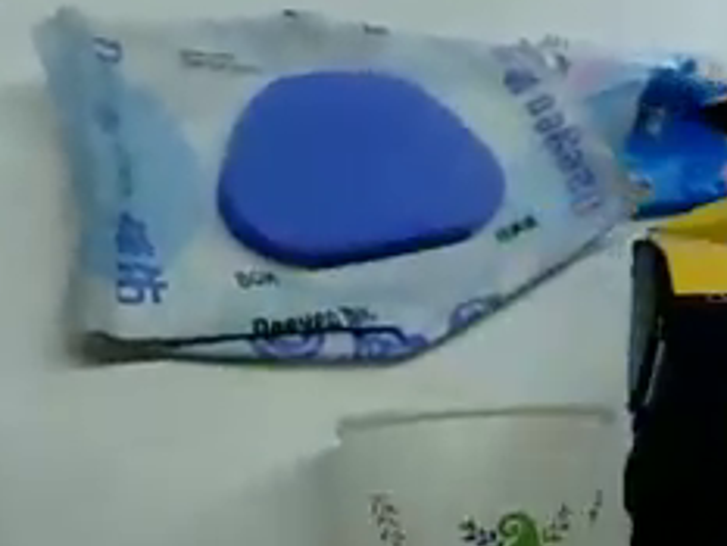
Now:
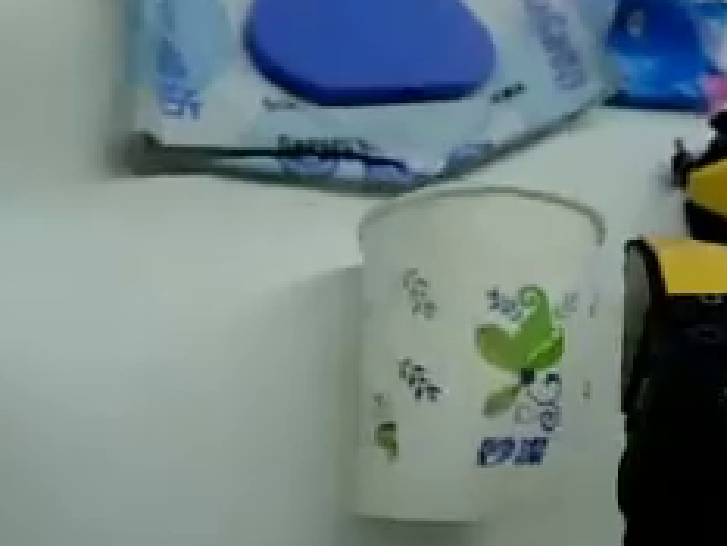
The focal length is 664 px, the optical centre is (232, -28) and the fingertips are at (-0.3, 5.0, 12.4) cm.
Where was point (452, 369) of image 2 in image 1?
out of view
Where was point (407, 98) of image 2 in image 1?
[402, 249]
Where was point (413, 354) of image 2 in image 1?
out of view
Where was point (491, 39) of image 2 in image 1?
[499, 165]
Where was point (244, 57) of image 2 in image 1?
[216, 220]
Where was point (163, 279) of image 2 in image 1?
[127, 480]
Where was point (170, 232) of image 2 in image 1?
[136, 428]
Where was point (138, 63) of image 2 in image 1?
[91, 248]
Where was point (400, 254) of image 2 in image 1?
[373, 477]
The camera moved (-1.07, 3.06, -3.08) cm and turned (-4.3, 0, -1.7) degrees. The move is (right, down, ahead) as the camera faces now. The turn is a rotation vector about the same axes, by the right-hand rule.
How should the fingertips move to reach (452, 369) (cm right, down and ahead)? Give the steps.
Match in image 1: out of view, so can't triangulate
Estimated depth ≈ 12.2 cm
Right of the camera ≈ 4.8 cm
Down from the camera ≈ 8.8 cm
From the fingertips = (right, down, depth) − fingertips = (4.8, 8.8, 12.2) − (-0.3, 5.0, 12.4) = (5.1, 3.8, -0.2) cm
If I closed now, would that point be between the fingertips? no
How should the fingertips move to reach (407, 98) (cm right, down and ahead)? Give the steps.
Match in image 1: (402, 249)
Lens distortion: too large to triangulate
Estimated depth ≈ 23.5 cm
Right of the camera ≈ 6.4 cm
Down from the camera ≈ 4.6 cm
From the fingertips = (right, down, depth) − fingertips = (6.4, 4.6, 23.5) − (-0.3, 5.0, 12.4) = (6.7, -0.4, 11.1) cm
If I closed now, would that point be between the fingertips? no
